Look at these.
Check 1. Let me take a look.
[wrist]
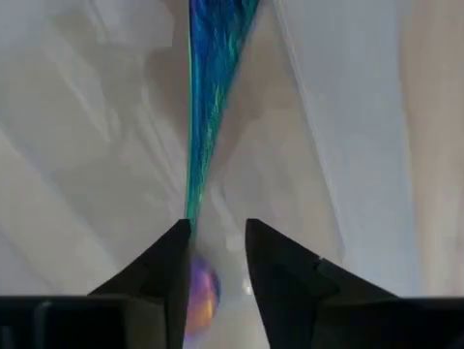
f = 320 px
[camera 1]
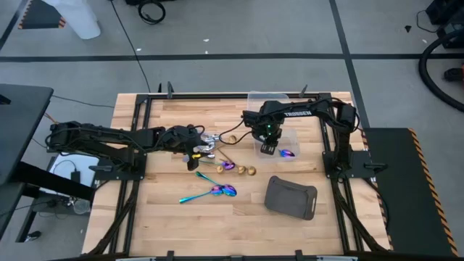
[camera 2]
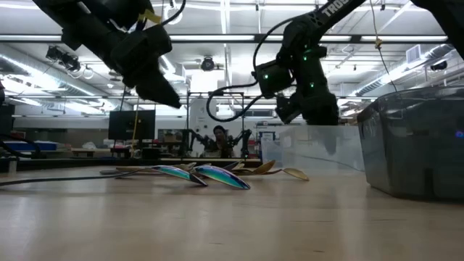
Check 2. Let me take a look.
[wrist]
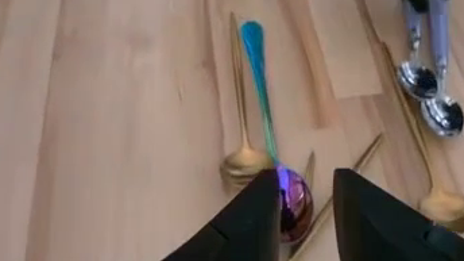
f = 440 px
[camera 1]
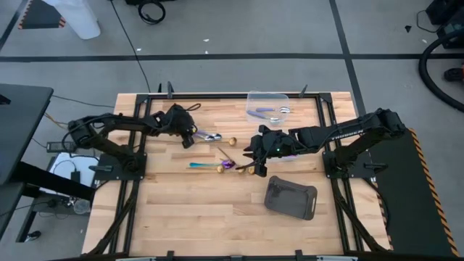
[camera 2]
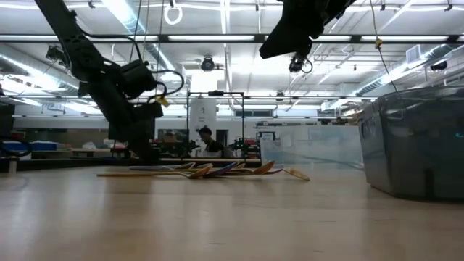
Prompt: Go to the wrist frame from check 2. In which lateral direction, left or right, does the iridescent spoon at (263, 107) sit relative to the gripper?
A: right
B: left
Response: B

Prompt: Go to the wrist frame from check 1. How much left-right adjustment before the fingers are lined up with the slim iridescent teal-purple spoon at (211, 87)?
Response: 0.4 cm left

